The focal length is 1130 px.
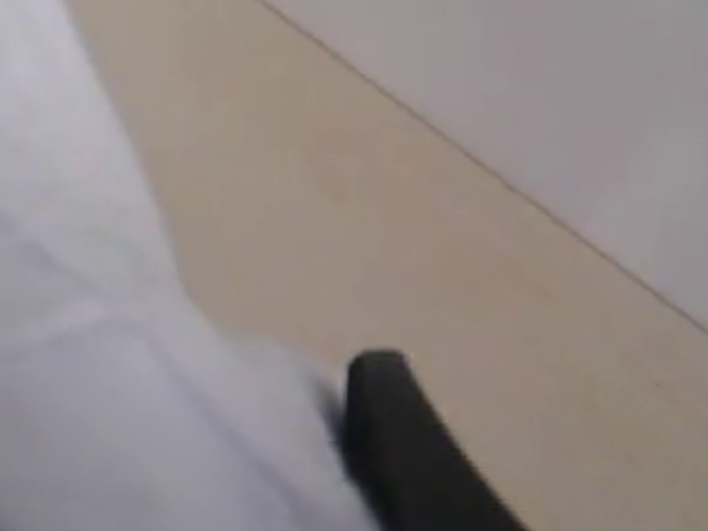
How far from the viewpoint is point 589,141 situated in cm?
71.4

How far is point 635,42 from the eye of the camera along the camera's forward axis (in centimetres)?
64.1

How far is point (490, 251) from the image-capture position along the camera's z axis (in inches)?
30.39

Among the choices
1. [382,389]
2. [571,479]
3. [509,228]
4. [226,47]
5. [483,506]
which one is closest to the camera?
[483,506]

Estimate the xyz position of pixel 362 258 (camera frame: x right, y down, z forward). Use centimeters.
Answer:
(0.5, -0.5, 76.9)

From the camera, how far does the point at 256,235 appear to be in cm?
78.8

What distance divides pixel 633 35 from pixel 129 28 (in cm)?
49.7

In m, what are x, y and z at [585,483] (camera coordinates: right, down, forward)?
(0.126, 0.118, 0.643)

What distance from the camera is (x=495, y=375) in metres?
0.70

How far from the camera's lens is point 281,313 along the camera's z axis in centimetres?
73.5

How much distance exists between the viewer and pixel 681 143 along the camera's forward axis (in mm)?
651

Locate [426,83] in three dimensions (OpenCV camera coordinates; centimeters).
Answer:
(5.4, -13.5, 83.7)

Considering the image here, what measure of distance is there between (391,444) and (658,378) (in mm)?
623

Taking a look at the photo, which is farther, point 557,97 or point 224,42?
point 224,42

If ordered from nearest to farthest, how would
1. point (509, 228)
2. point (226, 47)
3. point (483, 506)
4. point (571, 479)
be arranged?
point (483, 506) < point (571, 479) < point (509, 228) < point (226, 47)

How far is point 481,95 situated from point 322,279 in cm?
17.1

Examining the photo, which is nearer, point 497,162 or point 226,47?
point 497,162

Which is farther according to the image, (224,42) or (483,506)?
(224,42)

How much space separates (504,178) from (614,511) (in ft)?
0.87

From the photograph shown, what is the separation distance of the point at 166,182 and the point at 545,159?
0.904ft

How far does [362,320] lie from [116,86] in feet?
1.08

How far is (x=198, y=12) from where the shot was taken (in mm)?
995

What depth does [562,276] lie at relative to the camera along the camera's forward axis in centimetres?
75.3
